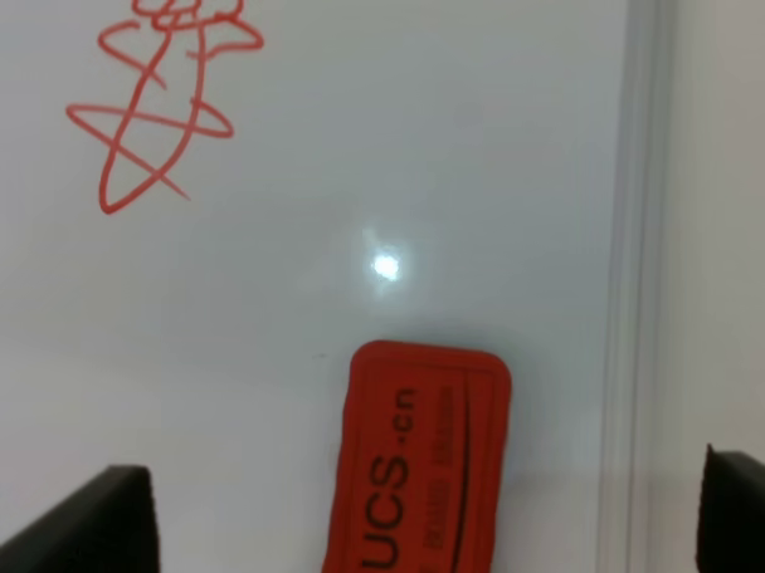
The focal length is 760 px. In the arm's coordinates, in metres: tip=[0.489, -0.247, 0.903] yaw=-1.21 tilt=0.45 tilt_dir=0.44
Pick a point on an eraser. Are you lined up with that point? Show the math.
Eraser: at (423, 484)
Where the gripper would land: (414, 413)
Gap right in the image ≈ 0.003 m
Gap up in the image ≈ -0.024 m
Image right, in the arm's axes = (cos(yaw), sin(yaw)) = (cos(-1.21), sin(-1.21)) = (0.353, -0.936)
Image up, in the arm's axes = (-sin(yaw), cos(yaw)) = (0.936, 0.353)
Move = gap right * image right + gap up * image up = 0.003 * (0.353, -0.936) + (-0.024) * (0.936, 0.353) = (-0.021, -0.011) m
New position = tip + move = (0.489, -0.247) + (-0.021, -0.011) = (0.468, -0.258) m
Length of the move = sqrt((-0.021)^2 + (-0.011)^2) = 0.024 m
Lined up (within 0.02 m)? 0.024 >= 0.02, so no
